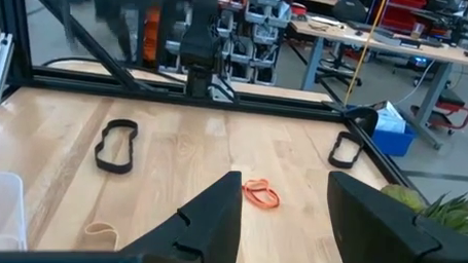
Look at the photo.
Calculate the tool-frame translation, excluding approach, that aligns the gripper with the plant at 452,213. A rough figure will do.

Right: 23 cm; down: 18 cm

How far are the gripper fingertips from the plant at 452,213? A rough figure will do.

About 38 cm

